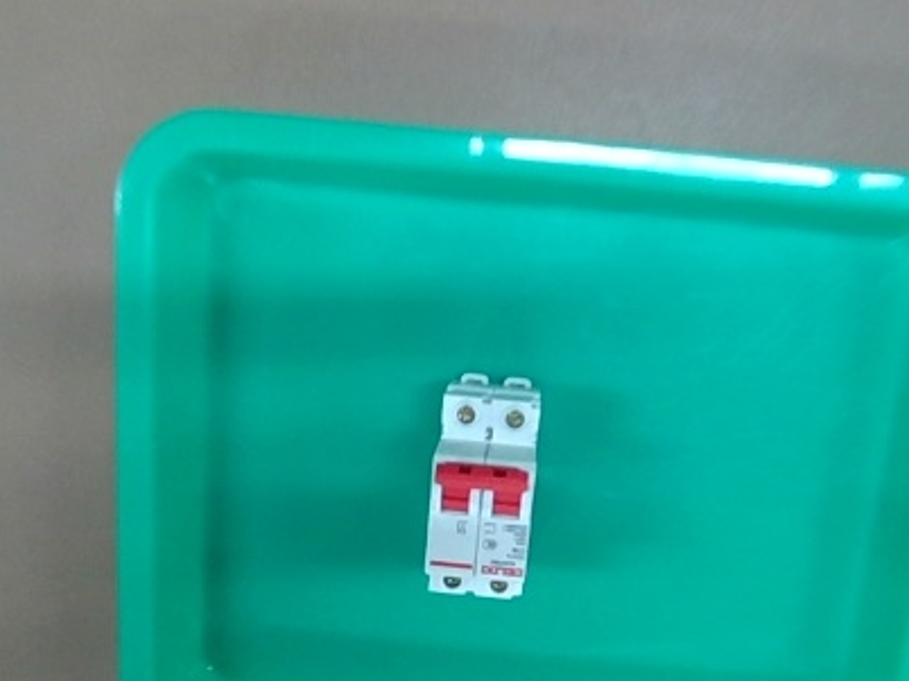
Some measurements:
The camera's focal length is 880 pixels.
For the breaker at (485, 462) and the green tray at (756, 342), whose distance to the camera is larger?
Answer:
The green tray.
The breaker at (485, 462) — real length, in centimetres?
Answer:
7.5 cm.
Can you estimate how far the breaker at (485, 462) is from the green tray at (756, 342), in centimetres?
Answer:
12.6 cm.
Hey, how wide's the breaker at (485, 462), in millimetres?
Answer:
33 mm.
